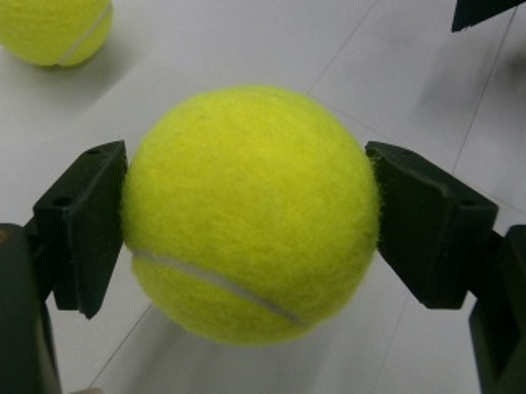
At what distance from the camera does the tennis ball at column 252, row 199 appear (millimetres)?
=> Approximately 79 mm.
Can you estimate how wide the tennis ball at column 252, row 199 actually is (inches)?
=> Approximately 2.6 in.
